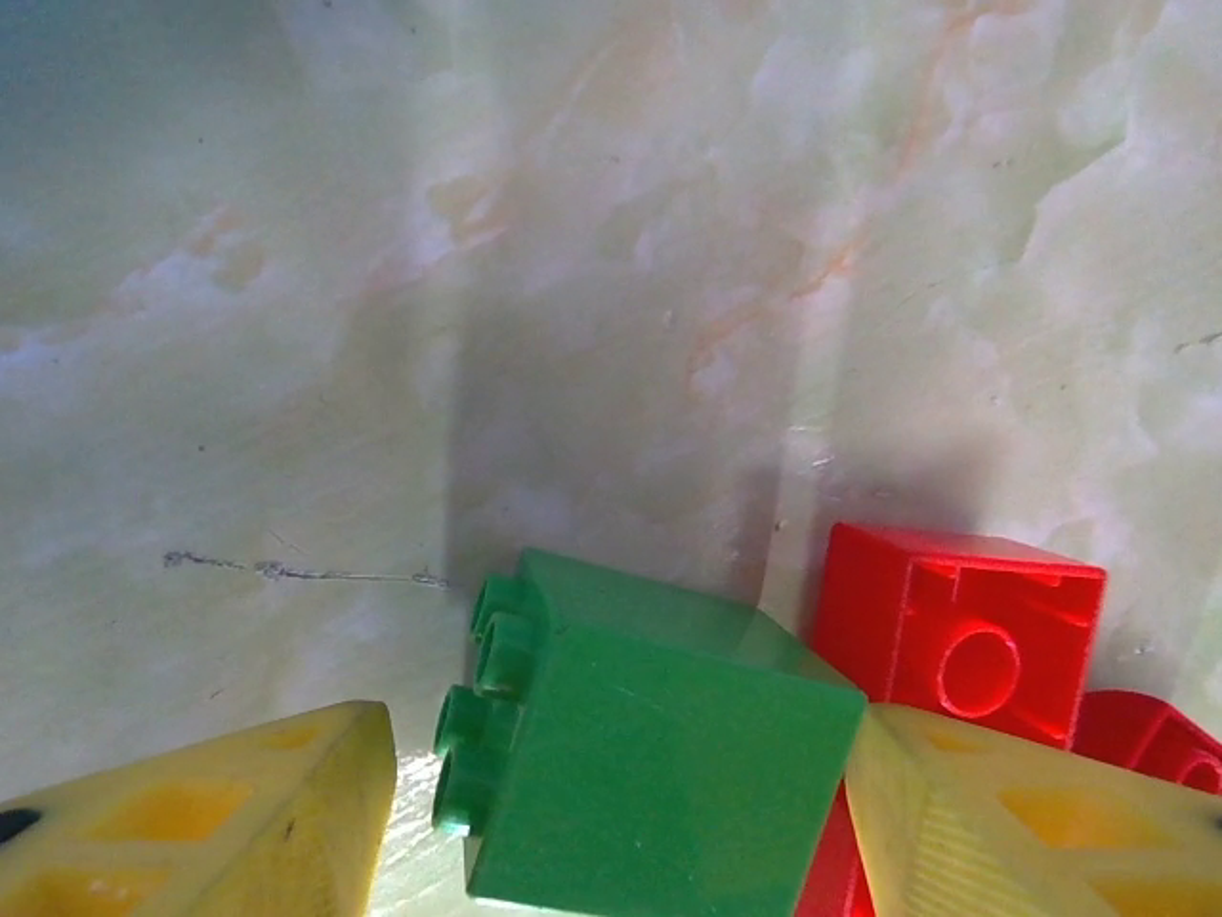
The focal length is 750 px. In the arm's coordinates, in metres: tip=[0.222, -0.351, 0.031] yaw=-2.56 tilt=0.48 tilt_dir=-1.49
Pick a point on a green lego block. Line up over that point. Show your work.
Green lego block: at (646, 744)
Where the gripper would land: (619, 692)
Error right in the picture ≈ -0.001 m
Error up in the picture ≈ 0.001 m
Picture right, in the arm's axes = (cos(yaw), sin(yaw)) = (cos(-2.56), sin(-2.56)) = (-0.836, -0.549)
Picture up, in the arm's axes = (-sin(yaw), cos(yaw)) = (0.549, -0.836)
Move = error right × picture right + error up × picture up = -0.001 × (-0.836, -0.549) + 0.001 × (0.549, -0.836) = (0.001, 0.000) m
New position = tip + move = (0.222, -0.351) + (0.001, 0.000) = (0.223, -0.351) m
Length of the move = √(0.001² + 0.000²) = 0.001 m
Lined up before the move (within 0.02 m)? 0.001 < 0.02, so yes
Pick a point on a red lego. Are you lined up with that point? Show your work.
Red lego: at (957, 625)
Where the gripper would land: (619, 692)
Error right in the picture ≈ 0.045 m
Error up in the picture ≈ 0.008 m
Picture right, in the arm's axes = (cos(yaw), sin(yaw)) = (cos(-2.56), sin(-2.56)) = (-0.836, -0.549)
Picture up, in the arm's axes = (-sin(yaw), cos(yaw)) = (0.549, -0.836)
Move = error right × picture right + error up × picture up = 0.045 × (-0.836, -0.549) + 0.008 × (0.549, -0.836) = (-0.033, -0.031) m
New position = tip + move = (0.222, -0.351) + (-0.033, -0.031) = (0.189, -0.382) m
Length of the move = √((-0.033)² + (-0.031)²) = 0.045 m
Lined up (within 0.02 m)? 0.045 ≥ 0.02, so no
